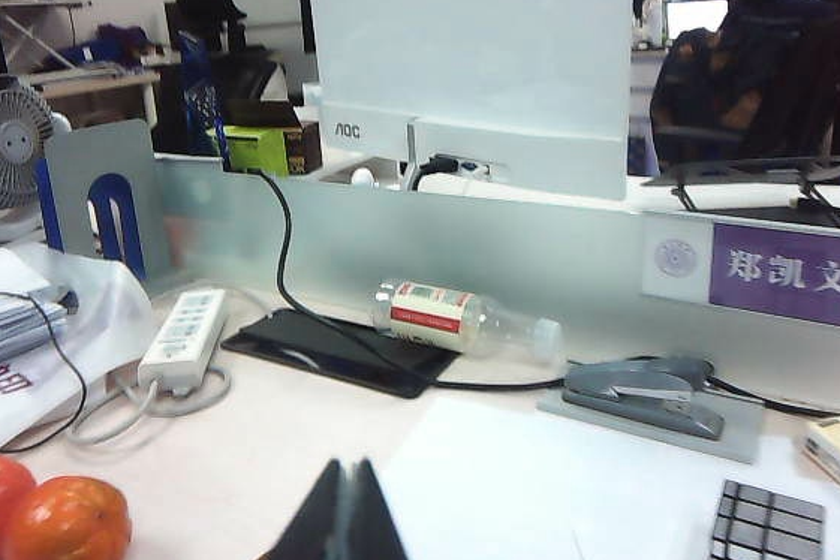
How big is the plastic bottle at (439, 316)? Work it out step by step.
Actual size: about 20.9 cm
Edges: (374, 304), (562, 341)
Size in the image = sqrt((562 - 374)^2 + (341 - 304)^2) = 192 px
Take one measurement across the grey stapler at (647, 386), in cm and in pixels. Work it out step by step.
Actual size: about 5.6 cm
Edges: (640, 421), (654, 359)
Size in the image = sqrt((654 - 640)^2 + (421 - 359)^2) = 64 px
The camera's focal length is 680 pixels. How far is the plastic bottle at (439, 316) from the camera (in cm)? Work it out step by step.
Depth = focal length * actual size / size in the image = 680 * 20.9 / 192 = 74.0 cm
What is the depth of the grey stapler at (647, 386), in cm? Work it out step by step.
Depth = focal length * actual size / size in the image = 680 * 5.6 / 64 = 59.5 cm
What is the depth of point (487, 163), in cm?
88.5
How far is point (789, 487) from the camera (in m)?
0.520
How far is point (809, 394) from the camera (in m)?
0.617
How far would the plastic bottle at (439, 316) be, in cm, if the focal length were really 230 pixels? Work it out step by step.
Depth = focal length * actual size / size in the image = 230 * 20.9 / 192 = 25.0 cm
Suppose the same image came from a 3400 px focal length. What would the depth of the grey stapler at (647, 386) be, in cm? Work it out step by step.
Depth = focal length * actual size / size in the image = 3400 * 5.6 / 64 = 297.5 cm
